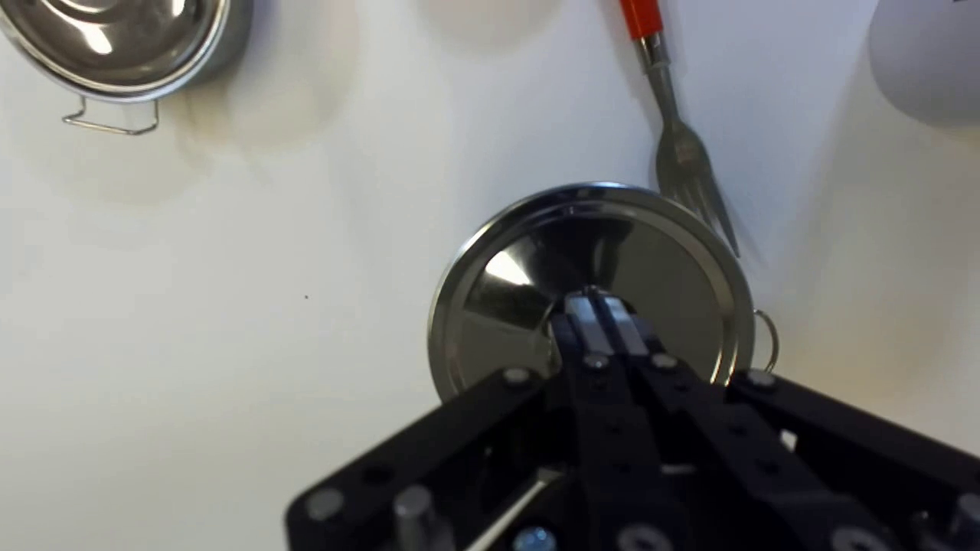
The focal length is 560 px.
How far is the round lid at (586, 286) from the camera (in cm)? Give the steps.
Physical size ~ 9.4 cm
Edge pixels: (436, 296), (744, 277)
Apparent size = sqrt((744 - 436)**2 + (296 - 277)**2) = 309 px
Depth = focal length * physical size / apparent size = 560 * 9.4 / 309 = 17.0 cm
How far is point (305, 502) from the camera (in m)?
0.09
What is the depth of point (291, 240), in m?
0.28
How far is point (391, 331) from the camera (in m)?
0.29
